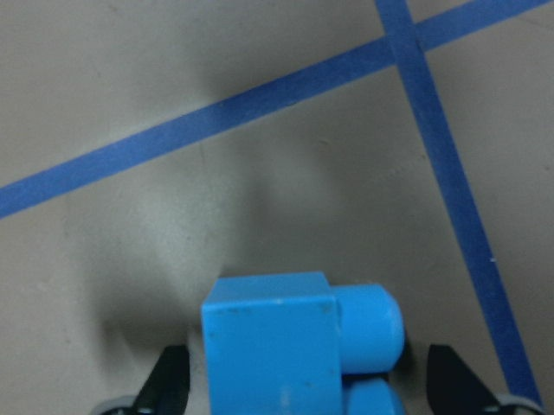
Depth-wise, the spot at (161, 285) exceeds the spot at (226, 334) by 3 cm.
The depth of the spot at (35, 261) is 14 cm.
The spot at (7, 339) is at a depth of 14 cm.
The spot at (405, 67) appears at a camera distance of 14 cm.
